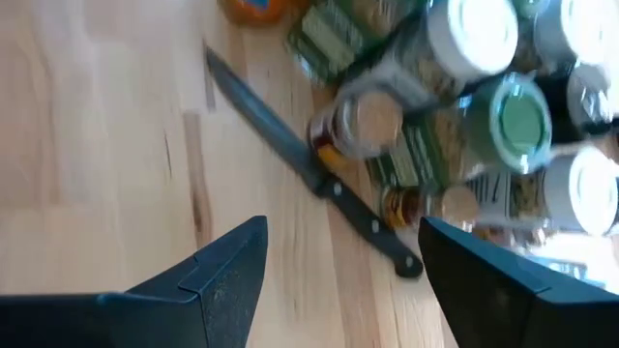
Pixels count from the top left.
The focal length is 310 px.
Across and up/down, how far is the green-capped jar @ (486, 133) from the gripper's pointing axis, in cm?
right: 6.7 cm / up: 2.3 cm
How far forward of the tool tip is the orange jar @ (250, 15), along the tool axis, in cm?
12.6 cm
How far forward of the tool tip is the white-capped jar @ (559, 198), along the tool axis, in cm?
5.1 cm
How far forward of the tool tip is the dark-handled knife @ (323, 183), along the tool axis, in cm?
10.0 cm
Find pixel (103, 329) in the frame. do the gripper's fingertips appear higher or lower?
higher
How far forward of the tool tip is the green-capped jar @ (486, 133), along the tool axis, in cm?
4.4 cm
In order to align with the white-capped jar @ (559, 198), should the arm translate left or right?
right
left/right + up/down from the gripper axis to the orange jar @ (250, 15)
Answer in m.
left: 0.053 m / up: 0.081 m
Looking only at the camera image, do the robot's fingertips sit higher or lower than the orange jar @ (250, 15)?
lower
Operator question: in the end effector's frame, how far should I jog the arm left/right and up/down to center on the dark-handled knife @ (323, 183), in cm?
left: 0.5 cm / down: 2.4 cm
